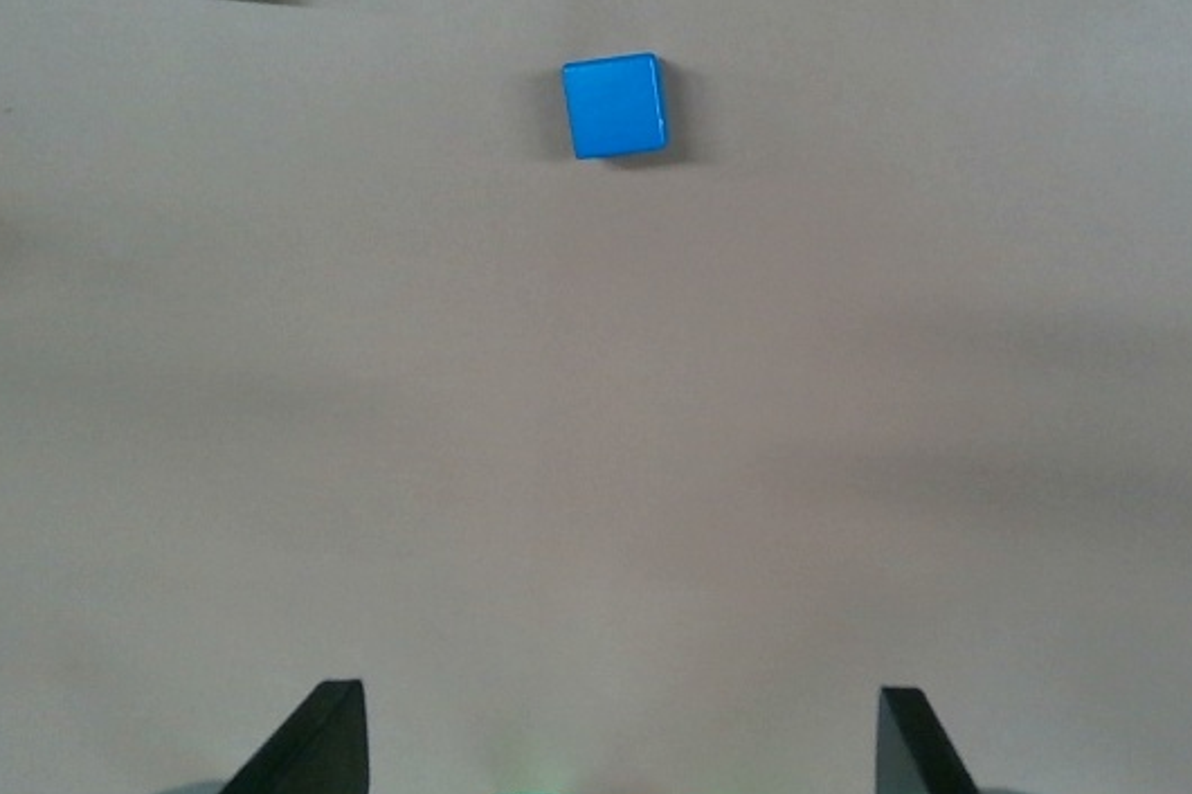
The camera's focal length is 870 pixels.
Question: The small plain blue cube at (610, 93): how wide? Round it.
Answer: I'd say 2 in.

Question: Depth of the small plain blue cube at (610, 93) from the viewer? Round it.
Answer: Maybe 18 in.

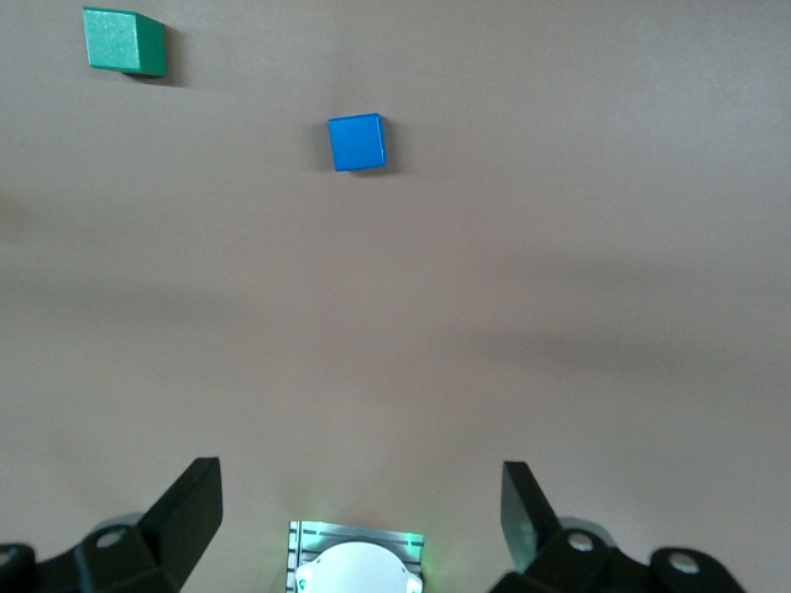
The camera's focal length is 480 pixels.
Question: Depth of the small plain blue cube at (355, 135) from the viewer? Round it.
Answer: Maybe 18 in.

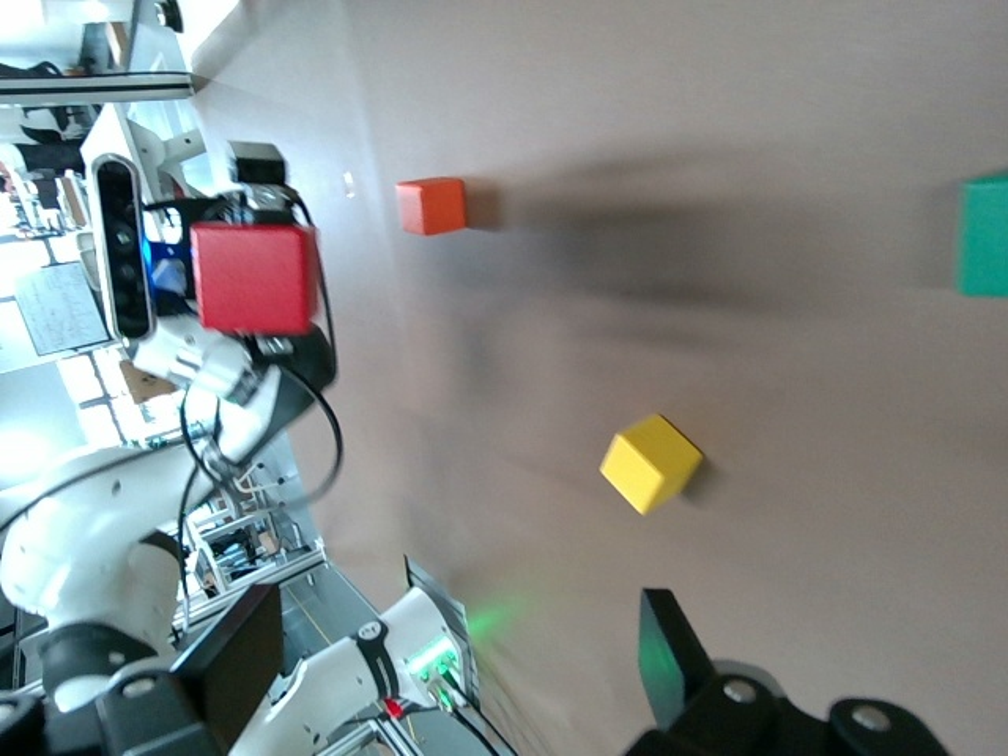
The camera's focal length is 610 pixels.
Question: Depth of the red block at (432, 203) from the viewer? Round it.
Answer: Maybe 23 in.

